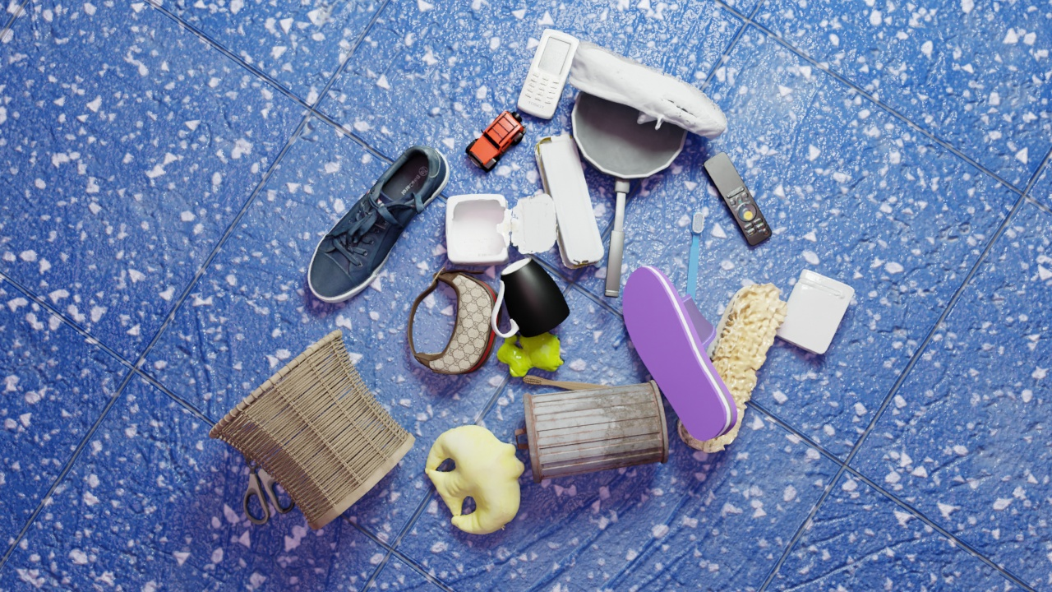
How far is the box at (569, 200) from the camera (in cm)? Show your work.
Edges: (552, 136), (585, 266)
True size parallel to the image plane: about 20.6 cm
Apparent size = sqrt((585 - 552)^2 + (266 - 136)^2) = 134 px
Focal length: about 750 px
Distance from the camera = focal length * true size / apparent size = 750 * 20.6 / 134 = 115.3 cm
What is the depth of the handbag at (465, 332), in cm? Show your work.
Edges: (451, 271), (451, 374)
True size parallel to the image plane: about 15.9 cm
Apparent size = 374 - 271 = 103 px
Distance from the camera = focal length * true size / apparent size = 750 * 15.9 / 103 = 115.8 cm
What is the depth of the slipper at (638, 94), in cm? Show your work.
Edges: (572, 65), (726, 129)
True size parallel to the image plane: about 24.5 cm
Apparent size = sqrt((726 - 572)^2 + (129 - 65)^2) = 167 px
Distance from the camera = focal length * true size / apparent size = 750 * 24.5 / 167 = 110.0 cm
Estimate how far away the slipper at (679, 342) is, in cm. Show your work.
Edges: (633, 271), (732, 428)
True size parallel to the image plane: about 27.1 cm
Apparent size = sqrt((732 - 633)^2 + (428 - 271)^2) = 186 px
Distance from the camera = focal length * true size / apparent size = 750 * 27.1 / 186 = 109.3 cm
